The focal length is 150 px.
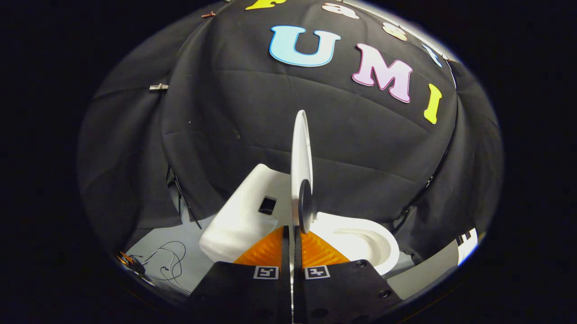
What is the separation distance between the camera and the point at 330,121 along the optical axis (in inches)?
24.88

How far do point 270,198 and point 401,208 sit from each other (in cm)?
116.0

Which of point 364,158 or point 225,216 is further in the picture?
point 364,158

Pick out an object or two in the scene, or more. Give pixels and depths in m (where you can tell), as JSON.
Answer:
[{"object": "open toilet bowl", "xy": [360, 240], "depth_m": 0.579}, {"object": "white cistern", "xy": [241, 216], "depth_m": 0.291}, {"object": "toilet lid", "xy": [301, 153]}]

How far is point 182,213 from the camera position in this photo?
90.5 centimetres

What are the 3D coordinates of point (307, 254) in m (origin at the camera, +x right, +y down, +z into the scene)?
(0.011, 0.072, 0.089)

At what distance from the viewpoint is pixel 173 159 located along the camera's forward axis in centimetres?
64.9

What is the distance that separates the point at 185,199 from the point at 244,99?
853 millimetres

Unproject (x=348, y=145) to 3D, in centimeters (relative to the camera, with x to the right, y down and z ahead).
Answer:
(27.9, -13.0, 68.7)

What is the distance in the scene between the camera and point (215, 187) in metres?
0.88

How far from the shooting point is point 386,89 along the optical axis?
53.0cm

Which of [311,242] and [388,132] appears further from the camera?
[388,132]

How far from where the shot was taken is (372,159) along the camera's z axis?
2.370 feet

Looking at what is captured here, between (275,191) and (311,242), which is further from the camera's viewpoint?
(275,191)

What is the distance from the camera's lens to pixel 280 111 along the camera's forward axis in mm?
607

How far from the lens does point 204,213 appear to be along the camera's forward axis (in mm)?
930

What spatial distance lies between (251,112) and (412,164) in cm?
101.1

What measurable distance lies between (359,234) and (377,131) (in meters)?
0.59
